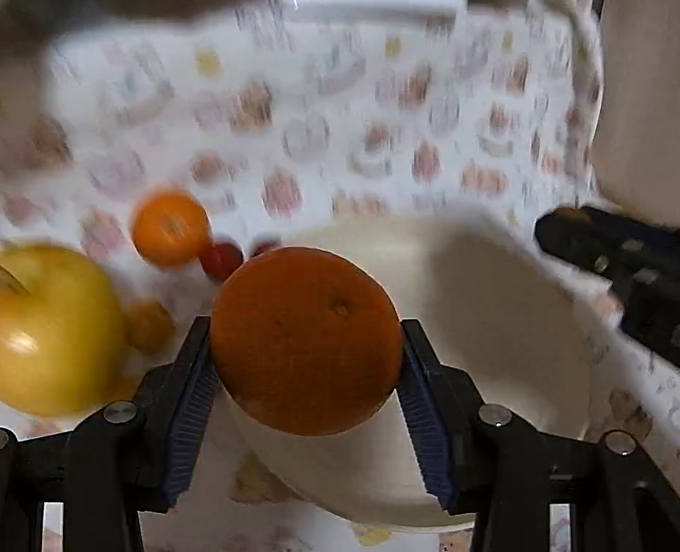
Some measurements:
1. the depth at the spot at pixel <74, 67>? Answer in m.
0.189m
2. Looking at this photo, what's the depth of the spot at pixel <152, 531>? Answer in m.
0.160m
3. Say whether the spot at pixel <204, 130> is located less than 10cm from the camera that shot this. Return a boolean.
false
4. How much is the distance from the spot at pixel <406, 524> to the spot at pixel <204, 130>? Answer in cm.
24.3cm
